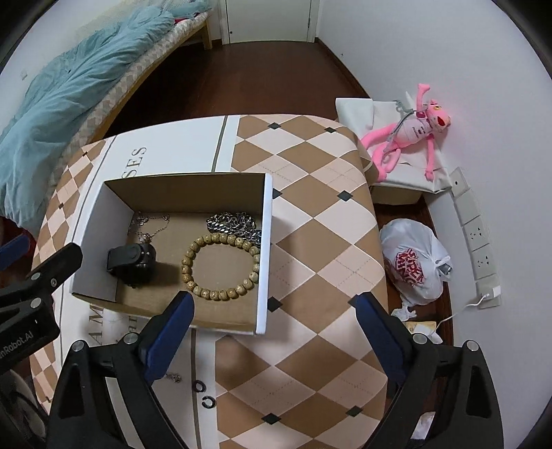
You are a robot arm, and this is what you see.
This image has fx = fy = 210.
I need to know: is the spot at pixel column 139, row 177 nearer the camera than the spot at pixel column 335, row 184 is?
yes
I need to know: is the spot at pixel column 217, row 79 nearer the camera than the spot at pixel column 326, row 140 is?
no
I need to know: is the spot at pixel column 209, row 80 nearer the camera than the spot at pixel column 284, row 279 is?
no
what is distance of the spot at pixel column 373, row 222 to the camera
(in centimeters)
22.7 cm
